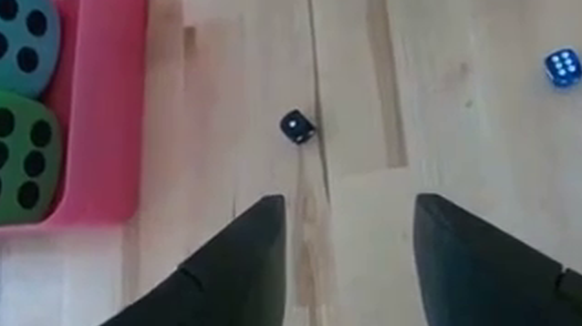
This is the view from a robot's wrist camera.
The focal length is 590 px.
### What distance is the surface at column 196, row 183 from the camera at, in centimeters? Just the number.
34.7

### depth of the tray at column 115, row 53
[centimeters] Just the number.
34.7

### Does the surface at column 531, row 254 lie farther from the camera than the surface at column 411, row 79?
no

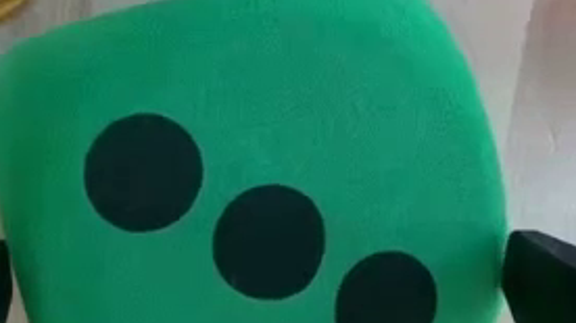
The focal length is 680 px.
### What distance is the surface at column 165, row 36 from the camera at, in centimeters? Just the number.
9.8

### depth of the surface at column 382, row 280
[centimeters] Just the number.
10.8

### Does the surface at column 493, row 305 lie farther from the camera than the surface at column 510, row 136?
no

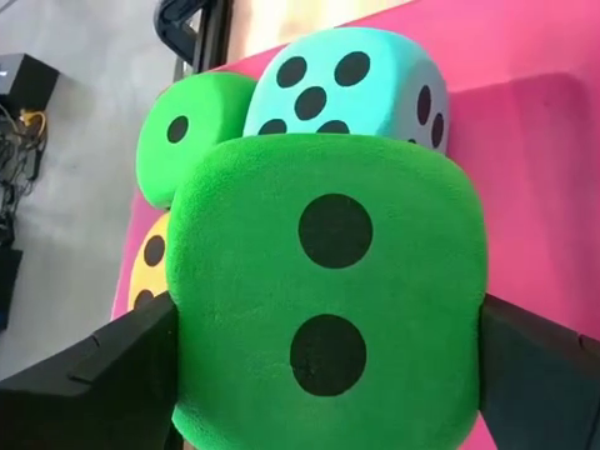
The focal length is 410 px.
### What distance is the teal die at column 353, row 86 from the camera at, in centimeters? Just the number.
17.5

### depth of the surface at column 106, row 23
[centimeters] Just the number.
246.9

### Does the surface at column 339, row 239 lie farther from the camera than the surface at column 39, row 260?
no

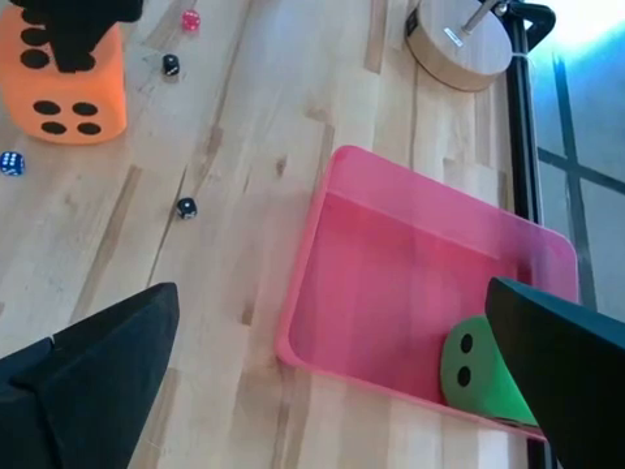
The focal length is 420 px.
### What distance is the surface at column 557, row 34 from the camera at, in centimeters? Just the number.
236.5

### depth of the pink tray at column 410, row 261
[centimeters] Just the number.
42.3

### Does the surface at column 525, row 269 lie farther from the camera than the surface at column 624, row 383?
yes

